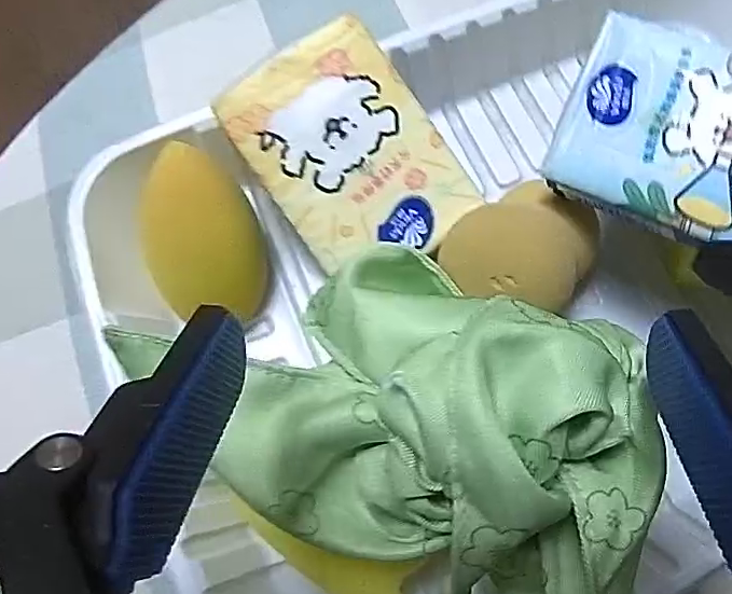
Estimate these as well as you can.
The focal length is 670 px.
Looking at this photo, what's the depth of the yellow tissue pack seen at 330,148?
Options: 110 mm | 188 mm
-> 188 mm
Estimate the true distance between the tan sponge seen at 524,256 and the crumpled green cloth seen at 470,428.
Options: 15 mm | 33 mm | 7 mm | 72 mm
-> 72 mm
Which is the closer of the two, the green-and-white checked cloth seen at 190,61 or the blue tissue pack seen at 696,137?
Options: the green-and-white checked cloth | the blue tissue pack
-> the blue tissue pack
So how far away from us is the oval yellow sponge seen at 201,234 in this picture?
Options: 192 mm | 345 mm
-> 192 mm
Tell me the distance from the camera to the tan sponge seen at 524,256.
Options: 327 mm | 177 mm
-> 177 mm
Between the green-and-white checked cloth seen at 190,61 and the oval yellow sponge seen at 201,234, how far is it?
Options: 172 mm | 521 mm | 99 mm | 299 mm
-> 99 mm
